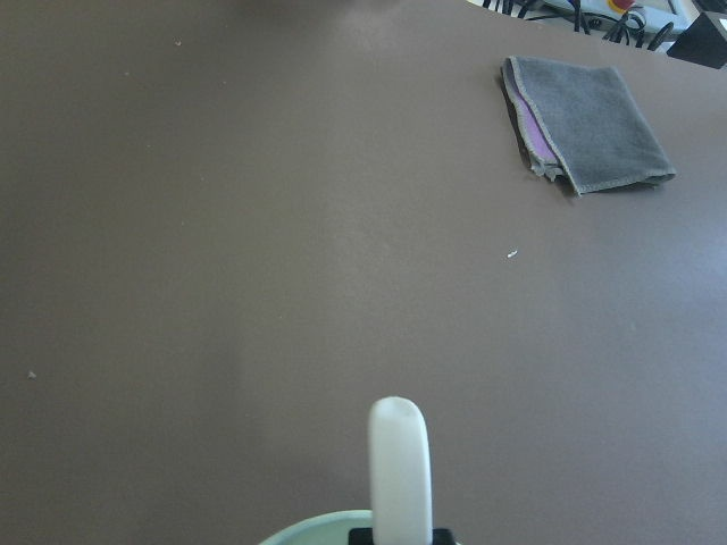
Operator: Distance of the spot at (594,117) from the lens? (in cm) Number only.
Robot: 43.1
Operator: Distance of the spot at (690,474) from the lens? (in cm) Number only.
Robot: 30.9
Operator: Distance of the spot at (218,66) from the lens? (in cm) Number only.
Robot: 35.7
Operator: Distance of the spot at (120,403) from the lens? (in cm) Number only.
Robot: 24.1
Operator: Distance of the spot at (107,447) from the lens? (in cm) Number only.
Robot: 23.1
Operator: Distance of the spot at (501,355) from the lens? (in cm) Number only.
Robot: 31.2
